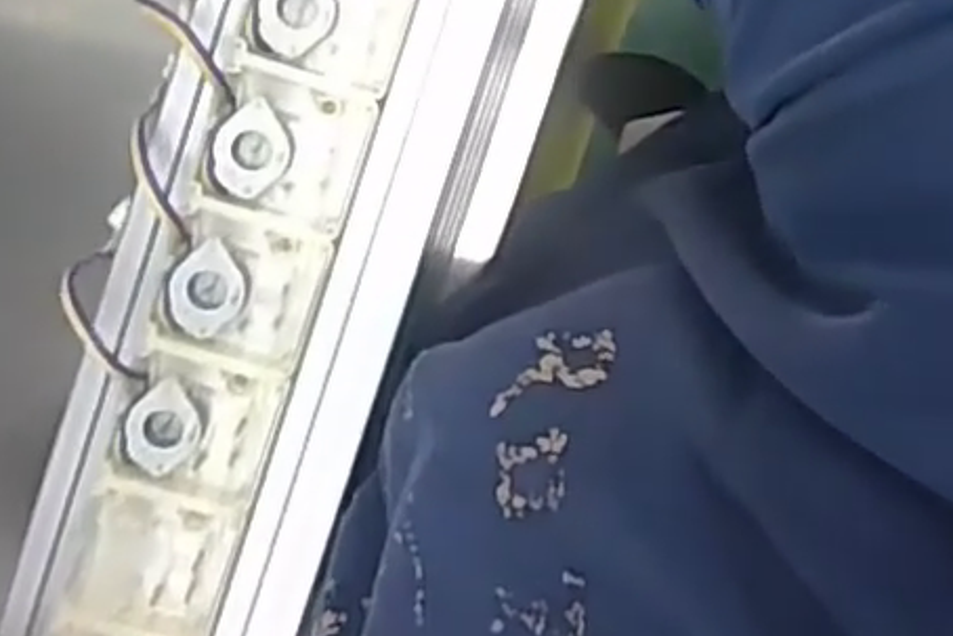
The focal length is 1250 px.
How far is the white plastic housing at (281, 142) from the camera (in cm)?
42.3
